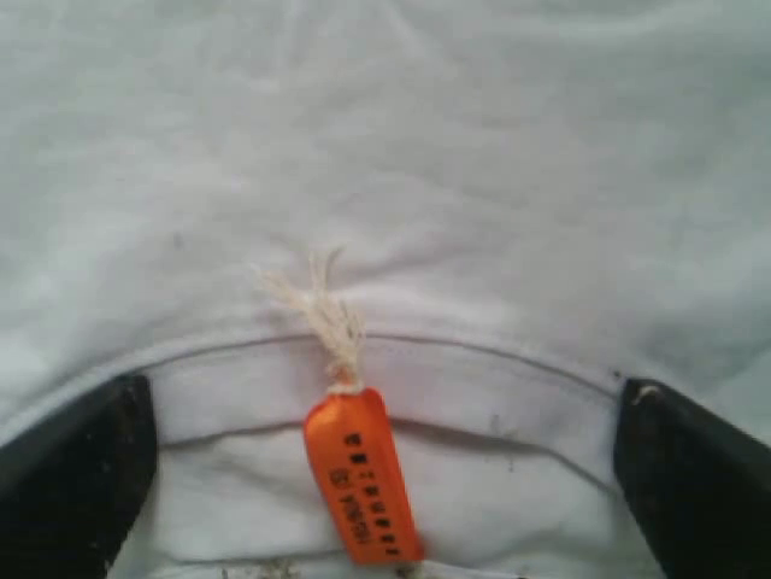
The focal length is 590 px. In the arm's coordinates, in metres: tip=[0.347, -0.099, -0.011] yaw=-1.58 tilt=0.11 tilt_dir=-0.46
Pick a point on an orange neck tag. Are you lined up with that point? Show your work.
Orange neck tag: at (360, 477)
Where the gripper would land: (391, 421)
Gap right in the picture ≈ -0.006 m
Gap up in the picture ≈ 0.000 m
Picture right, in the arm's axes = (cos(yaw), sin(yaw)) = (cos(-1.58), sin(-1.58)) = (-0.009, -1.000)
Picture up, in the arm's axes = (-sin(yaw), cos(yaw)) = (1.000, -0.009)
Move = gap right × picture right + gap up × picture up = -0.006 × (-0.009, -1.000) + 0.000 × (1.000, -0.009) = (0.000, 0.006) m
New position = tip + move = (0.347, -0.099) + (0.000, 0.006) = (0.347, -0.093) m
Distance to move = √(0.000² + 0.006²) = 0.006 m
Lined up (within 0.02 m)? 0.006 < 0.02, so yes
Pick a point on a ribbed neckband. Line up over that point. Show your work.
Ribbed neckband: at (481, 385)
Where the gripper would land: (391, 421)
Gap right in the picture ≈ 0.019 m
Gap up in the picture ≈ 0.007 m
Picture right, in the arm's axes = (cos(yaw), sin(yaw)) = (cos(-1.58), sin(-1.58)) = (-0.009, -1.000)
Picture up, in the arm's axes = (-sin(yaw), cos(yaw)) = (1.000, -0.009)
Move = gap right × picture right + gap up × picture up = 0.019 × (-0.009, -1.000) + 0.007 × (1.000, -0.009) = (0.007, -0.019) m
New position = tip + move = (0.347, -0.099) + (0.007, -0.019) = (0.354, -0.118) m
Distance to move = √(0.007² + (-0.019)²) = 0.02025 m
Lined up before moving (within 0.02 m)? 0.02025 ≥ 0.02, so no
